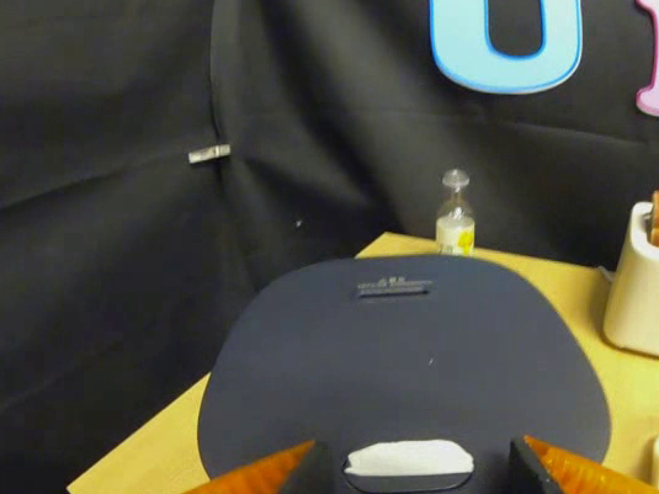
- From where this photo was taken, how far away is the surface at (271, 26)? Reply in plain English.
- The surface at (271, 26) sits 31.2 inches from the camera.
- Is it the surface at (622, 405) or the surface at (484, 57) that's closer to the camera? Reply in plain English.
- Measured from the camera, the closer of the surface at (622, 405) and the surface at (484, 57) is the surface at (622, 405).
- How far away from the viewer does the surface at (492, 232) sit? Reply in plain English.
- As far as I can tell, the surface at (492, 232) is 29.0 inches from the camera.
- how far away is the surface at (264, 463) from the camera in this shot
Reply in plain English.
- The surface at (264, 463) is at a depth of 4.7 inches.
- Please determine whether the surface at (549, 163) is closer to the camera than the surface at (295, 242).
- Yes.
